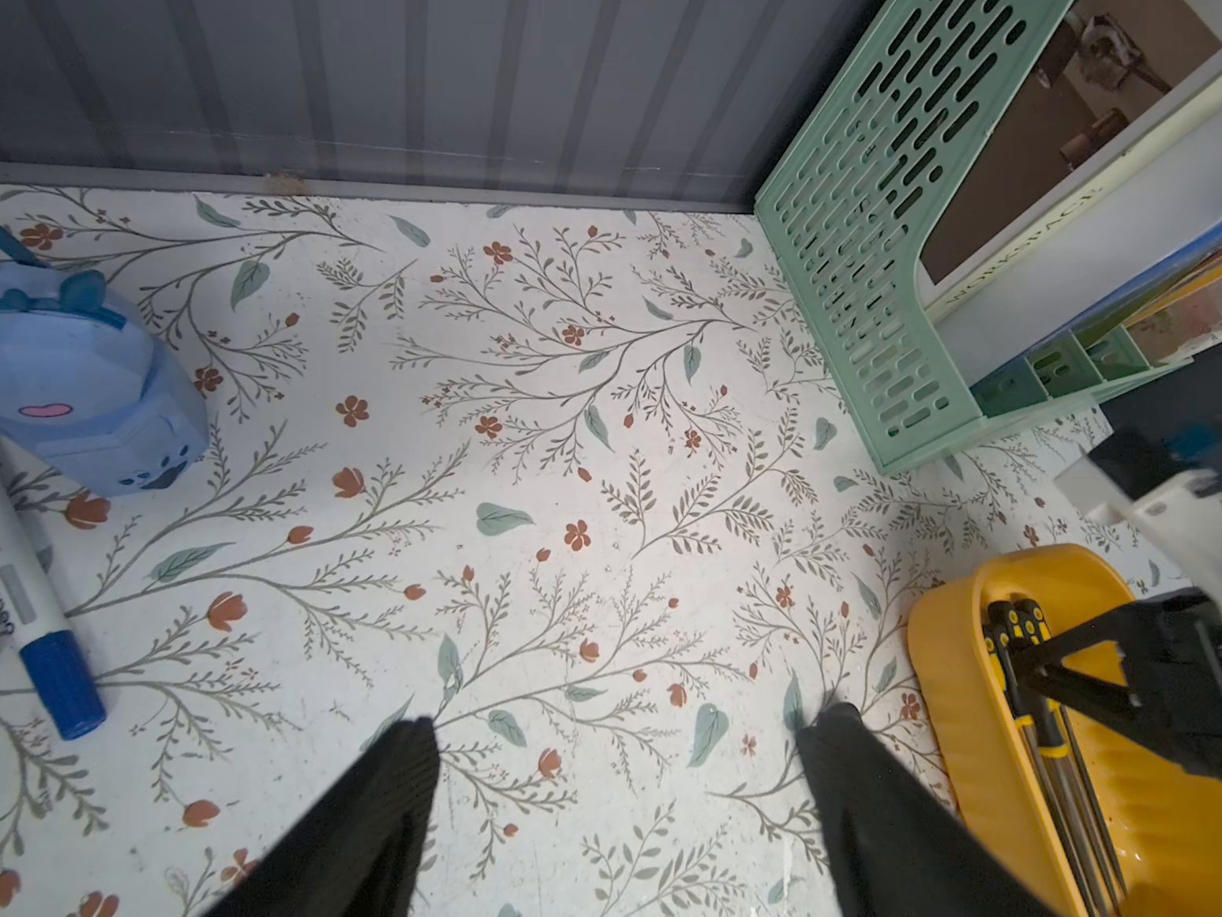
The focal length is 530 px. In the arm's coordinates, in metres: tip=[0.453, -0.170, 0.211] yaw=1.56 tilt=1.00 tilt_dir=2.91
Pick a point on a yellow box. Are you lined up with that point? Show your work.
Yellow box: at (1189, 855)
Where the gripper would land if it went straight down: (488, 744)
Offset right in the picture ≈ 0.413 m
Offset up in the picture ≈ -0.055 m
Picture right, in the arm's axes = (cos(yaw), sin(yaw)) = (cos(1.56), sin(1.56)) = (0.011, 1.000)
Picture up, in the arm's axes = (-sin(yaw), cos(yaw)) = (-1.000, 0.011)
Move = offset right × picture right + offset up × picture up = 0.413 × (0.011, 1.000) + (-0.055) × (-1.000, 0.011) = (0.060, 0.412) m
Target = tip + move = (0.453, -0.170) + (0.060, 0.412) = (0.513, 0.242) m
Length of the move = √(0.060² + 0.412²) = 0.416 m
Lined up (within 0.02 m)? 0.416 ≥ 0.02, so no
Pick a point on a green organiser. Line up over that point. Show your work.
Green organiser: at (857, 191)
Where the gripper would land if it went straight down: (488, 744)
Offset right in the picture ≈ 0.211 m
Offset up in the picture ≈ 0.328 m
Picture right, in the arm's axes = (cos(yaw), sin(yaw)) = (cos(1.56), sin(1.56)) = (0.011, 1.000)
Picture up, in the arm's axes = (-sin(yaw), cos(yaw)) = (-1.000, 0.011)
Move = offset right × picture right + offset up × picture up = 0.211 × (0.011, 1.000) + 0.328 × (-1.000, 0.011) = (-0.326, 0.215) m
Target = tip + move = (0.453, -0.170) + (-0.326, 0.215) = (0.127, 0.045) m
Length of the move = √((-0.326)² + 0.215²) = 0.391 m
Lined up already (within 0.02 m)? 0.391 ≥ 0.02, so no
